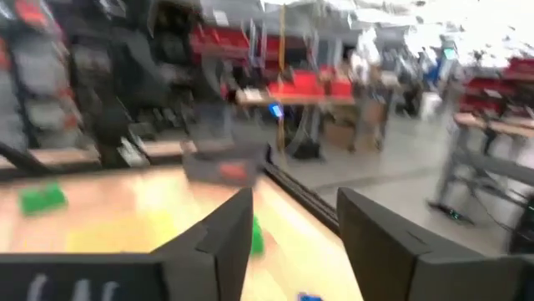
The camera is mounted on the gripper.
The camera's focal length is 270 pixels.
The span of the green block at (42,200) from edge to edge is 41 mm.
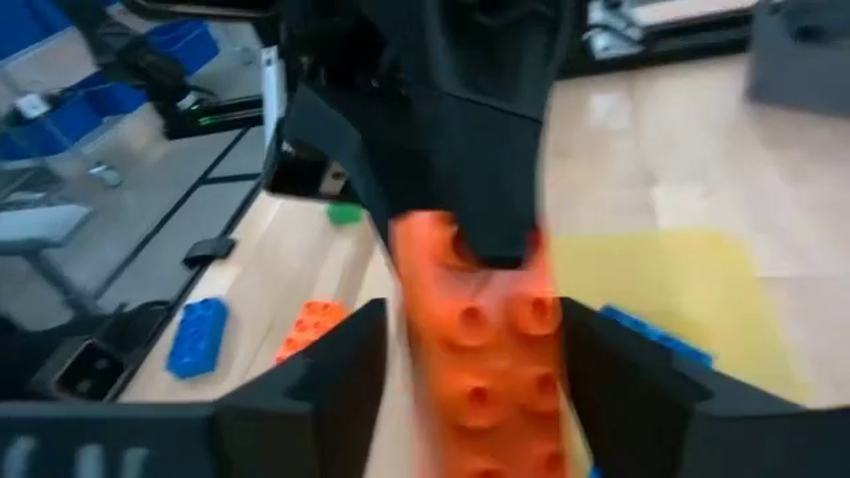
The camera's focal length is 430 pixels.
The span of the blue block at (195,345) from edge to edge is 36 mm.
